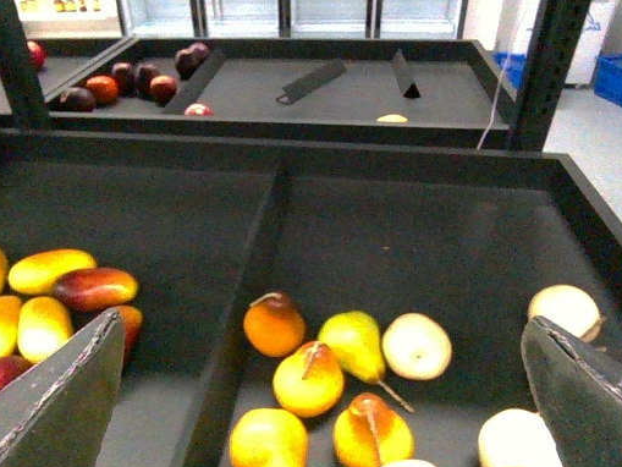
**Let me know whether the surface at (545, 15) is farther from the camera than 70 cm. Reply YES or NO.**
YES

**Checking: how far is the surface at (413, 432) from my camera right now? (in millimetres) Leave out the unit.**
539

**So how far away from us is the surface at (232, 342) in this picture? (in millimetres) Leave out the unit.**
578

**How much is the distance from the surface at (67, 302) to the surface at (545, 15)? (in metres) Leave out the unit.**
0.912

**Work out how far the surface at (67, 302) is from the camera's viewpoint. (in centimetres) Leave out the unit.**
66.3

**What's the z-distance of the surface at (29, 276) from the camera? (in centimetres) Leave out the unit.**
69.4

